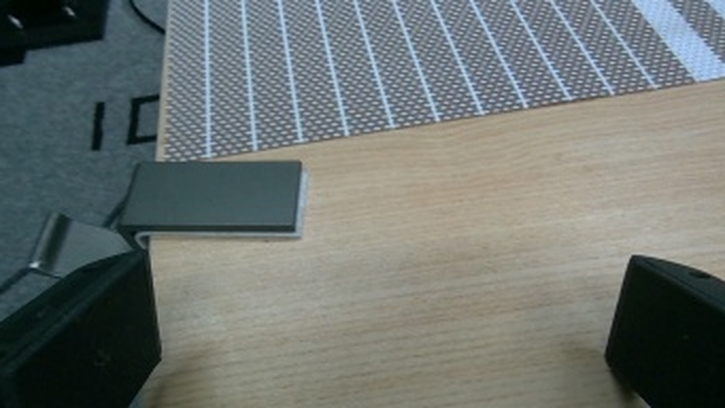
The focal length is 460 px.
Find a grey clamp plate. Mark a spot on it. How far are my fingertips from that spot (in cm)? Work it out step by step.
Where the fingertips would meet: pixel (379, 285), depth ≈ 11.4 cm
Grey clamp plate: pixel (213, 196), depth ≈ 11.6 cm
Ahead = object depth − fingertip depth = 11.6 − 11.4 = 0.2 cm
Right of the fingertips ≈ -4.2 cm
Down from the fingertips ≈ -2.2 cm
Distance = √(ahead² + right² + down²) = √(0.2² + (-4.2)² + (-2.2)²) = 4.7 cm
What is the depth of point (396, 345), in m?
0.10
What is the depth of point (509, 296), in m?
0.10
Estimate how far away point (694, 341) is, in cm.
6.8
